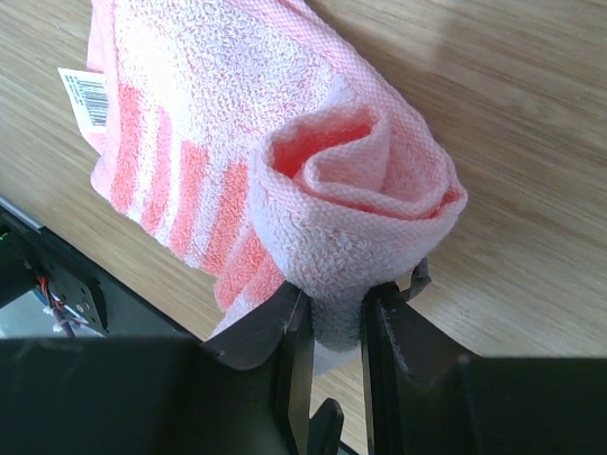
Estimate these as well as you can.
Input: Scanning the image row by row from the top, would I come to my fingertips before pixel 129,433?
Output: Yes.
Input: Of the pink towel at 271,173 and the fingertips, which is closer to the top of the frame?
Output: The pink towel at 271,173 is closer to the top edge than the fingertips.
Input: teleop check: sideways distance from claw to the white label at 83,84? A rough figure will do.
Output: Estimate: 12 cm to the left.
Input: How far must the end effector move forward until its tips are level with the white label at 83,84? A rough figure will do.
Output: That'd be 10 cm.
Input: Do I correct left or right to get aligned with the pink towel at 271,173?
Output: Left, as far as I can tell.
